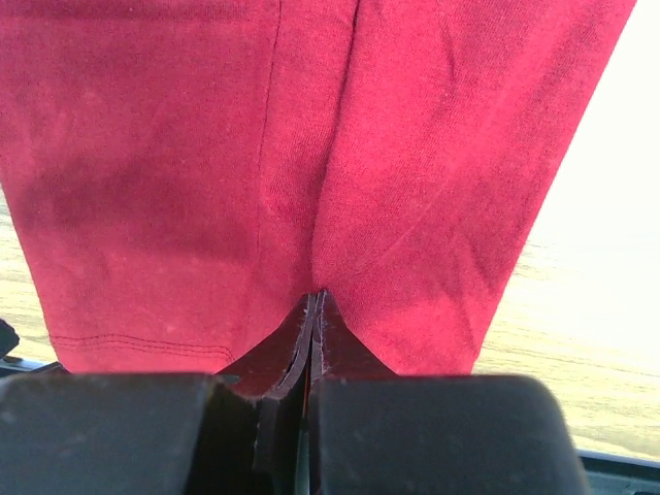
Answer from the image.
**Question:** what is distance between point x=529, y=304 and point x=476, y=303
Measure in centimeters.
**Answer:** 2.8cm

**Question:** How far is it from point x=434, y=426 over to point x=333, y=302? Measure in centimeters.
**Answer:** 10.3cm

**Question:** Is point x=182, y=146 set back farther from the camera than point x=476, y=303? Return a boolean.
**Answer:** false

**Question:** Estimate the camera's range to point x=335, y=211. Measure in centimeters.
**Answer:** 14.4cm

